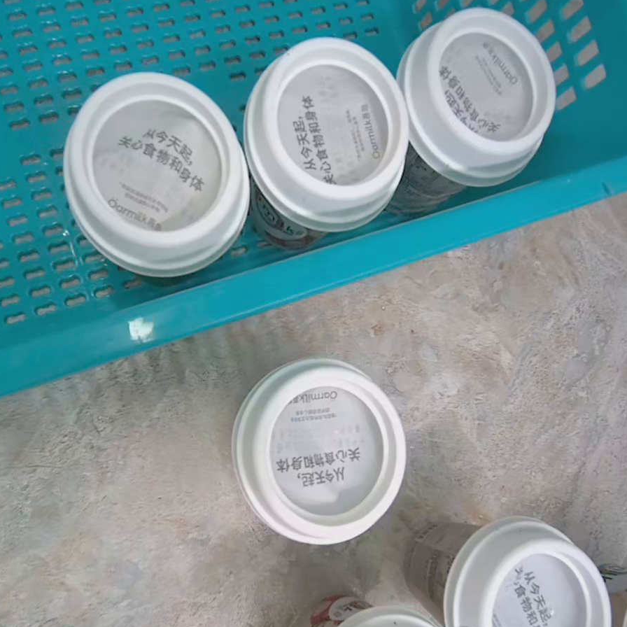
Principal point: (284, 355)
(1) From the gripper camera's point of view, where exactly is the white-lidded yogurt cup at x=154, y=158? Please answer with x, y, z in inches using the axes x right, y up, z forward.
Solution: (-1.8, 3.2, 7.2)
